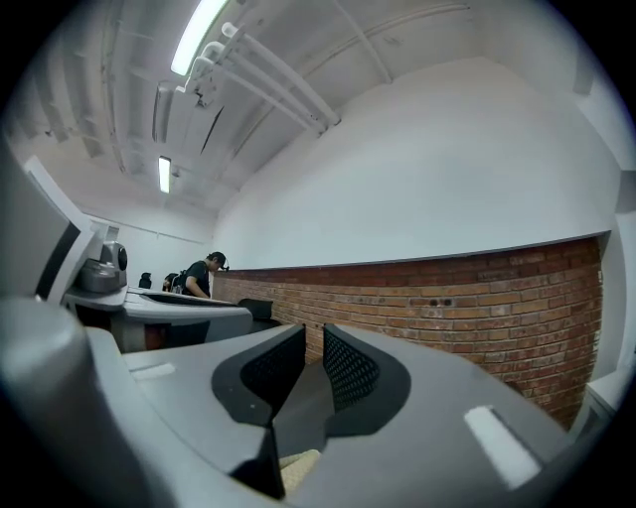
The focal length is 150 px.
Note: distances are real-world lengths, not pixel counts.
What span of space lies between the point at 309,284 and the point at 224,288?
2451 millimetres

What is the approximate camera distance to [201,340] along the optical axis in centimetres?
8.2

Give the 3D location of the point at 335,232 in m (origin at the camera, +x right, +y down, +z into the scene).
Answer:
(0.121, -0.119, 1.015)

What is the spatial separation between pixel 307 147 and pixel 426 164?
1256mm

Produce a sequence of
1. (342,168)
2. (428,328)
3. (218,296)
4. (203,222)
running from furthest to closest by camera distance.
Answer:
(203,222) > (218,296) > (342,168) > (428,328)

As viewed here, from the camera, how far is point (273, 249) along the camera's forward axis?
4.863ft

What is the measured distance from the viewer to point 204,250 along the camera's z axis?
3.501 metres

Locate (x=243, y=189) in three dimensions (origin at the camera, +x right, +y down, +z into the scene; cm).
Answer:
(-144.5, -119.8, 264.9)

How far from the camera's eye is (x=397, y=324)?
0.741 metres

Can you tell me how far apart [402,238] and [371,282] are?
0.337 m

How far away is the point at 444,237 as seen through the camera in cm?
57.8

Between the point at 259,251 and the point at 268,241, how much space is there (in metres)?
0.210

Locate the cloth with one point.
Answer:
(298,465)

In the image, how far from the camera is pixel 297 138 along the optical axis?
166.8 centimetres

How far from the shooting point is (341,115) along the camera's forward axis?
1210 millimetres

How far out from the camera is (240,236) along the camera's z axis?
2187 mm

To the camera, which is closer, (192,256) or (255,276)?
(255,276)

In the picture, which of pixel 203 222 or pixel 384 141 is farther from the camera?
pixel 203 222
